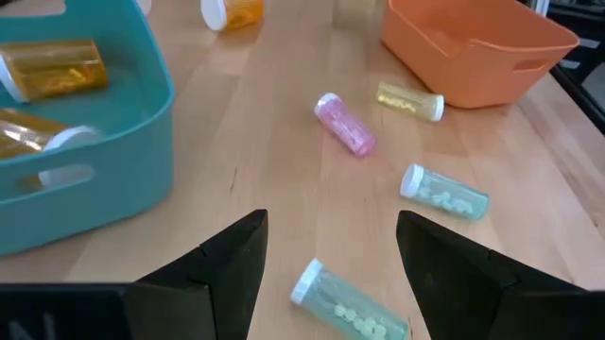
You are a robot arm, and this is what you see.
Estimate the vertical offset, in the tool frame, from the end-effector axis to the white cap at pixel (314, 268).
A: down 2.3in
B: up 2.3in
A

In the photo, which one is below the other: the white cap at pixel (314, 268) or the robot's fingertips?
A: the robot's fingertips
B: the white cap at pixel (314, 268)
B

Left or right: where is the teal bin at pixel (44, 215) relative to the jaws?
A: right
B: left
B

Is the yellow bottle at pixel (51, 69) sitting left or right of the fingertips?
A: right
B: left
B

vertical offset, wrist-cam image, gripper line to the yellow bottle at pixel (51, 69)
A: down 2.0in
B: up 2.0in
B

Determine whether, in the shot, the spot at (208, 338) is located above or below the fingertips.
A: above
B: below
B

